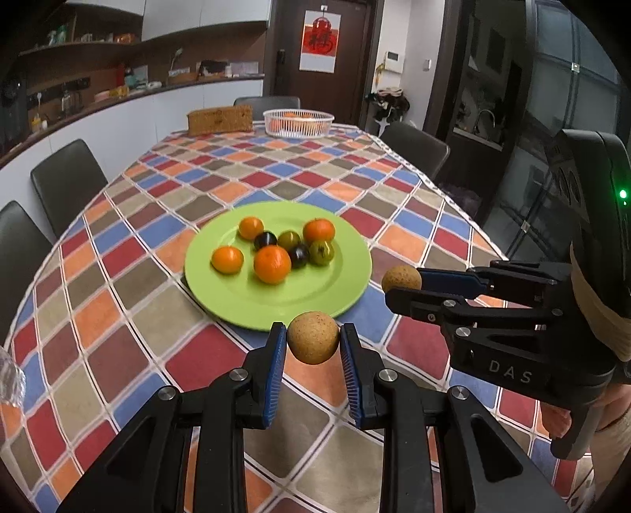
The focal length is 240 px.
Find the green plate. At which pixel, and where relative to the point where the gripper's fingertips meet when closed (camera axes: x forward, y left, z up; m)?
(245, 300), offset (0.104, 0.067, 0.003)

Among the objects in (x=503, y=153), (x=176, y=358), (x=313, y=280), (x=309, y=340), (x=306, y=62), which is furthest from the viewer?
(x=306, y=62)

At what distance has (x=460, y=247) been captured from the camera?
0.365 metres

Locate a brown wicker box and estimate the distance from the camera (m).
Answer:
[220,120], 0.739 m

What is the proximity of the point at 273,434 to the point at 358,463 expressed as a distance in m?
0.071

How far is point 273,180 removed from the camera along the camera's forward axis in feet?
1.528

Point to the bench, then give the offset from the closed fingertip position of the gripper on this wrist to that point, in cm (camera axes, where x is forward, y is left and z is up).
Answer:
(130, 324), offset (7.3, 19.7, -2.6)

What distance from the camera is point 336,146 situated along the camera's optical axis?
700 millimetres

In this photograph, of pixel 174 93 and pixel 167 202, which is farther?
pixel 174 93

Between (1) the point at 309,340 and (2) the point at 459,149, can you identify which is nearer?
(1) the point at 309,340

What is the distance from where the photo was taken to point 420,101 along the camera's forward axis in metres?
1.511

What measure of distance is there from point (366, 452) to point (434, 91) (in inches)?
81.93

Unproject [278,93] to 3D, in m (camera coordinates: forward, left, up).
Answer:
(1.841, 0.323, 1.646)

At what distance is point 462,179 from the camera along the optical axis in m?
1.927

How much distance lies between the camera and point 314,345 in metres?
0.111

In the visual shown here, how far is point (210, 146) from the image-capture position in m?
0.642

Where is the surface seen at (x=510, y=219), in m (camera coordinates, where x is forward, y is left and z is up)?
(1.030, -1.133, 0.278)

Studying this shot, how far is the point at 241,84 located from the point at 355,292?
1915mm

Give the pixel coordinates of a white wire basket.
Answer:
(298, 122)

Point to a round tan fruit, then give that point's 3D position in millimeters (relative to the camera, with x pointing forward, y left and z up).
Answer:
[312,336], at (112, 0, -32)

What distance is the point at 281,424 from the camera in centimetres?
16.2

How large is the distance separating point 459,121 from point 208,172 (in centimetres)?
255.1
